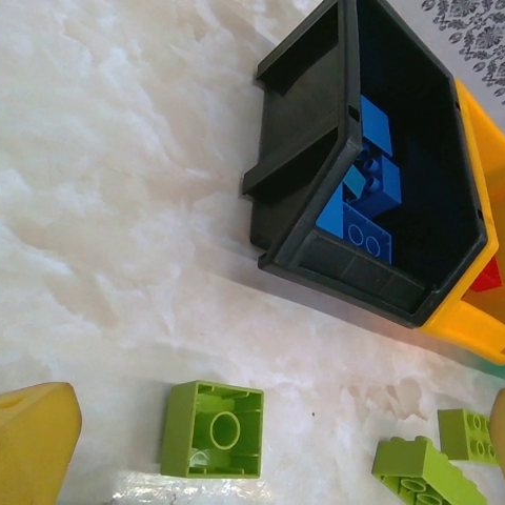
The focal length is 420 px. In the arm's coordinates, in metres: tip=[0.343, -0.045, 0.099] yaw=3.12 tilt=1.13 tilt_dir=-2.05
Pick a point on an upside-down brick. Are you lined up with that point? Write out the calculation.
Upside-down brick: pixel (216, 427)
Where the gripper would land, going straight down: (125, 431)
Error right in the image ≈ 0.029 m
Error up in the image ≈ 0.003 m
Image right, in the arm's axes = (cos(yaw), sin(yaw)) = (cos(3.12), sin(3.12)) = (-1.000, 0.022)
Image up, in the arm's axes = (-sin(yaw), cos(yaw)) = (-0.022, -1.000)
Move = error right * image right + error up * image up = 0.029 * (-1.000, 0.022) + 0.003 * (-0.022, -1.000) = (-0.029, -0.002) m
New position = tip + move = (0.343, -0.045) + (-0.029, -0.002) = (0.314, -0.047) m
Distance to move = sqrt((-0.029)^2 + (-0.002)^2) = 0.029 m
Lined up (within 0.02 m)? 0.029 >= 0.02, so no
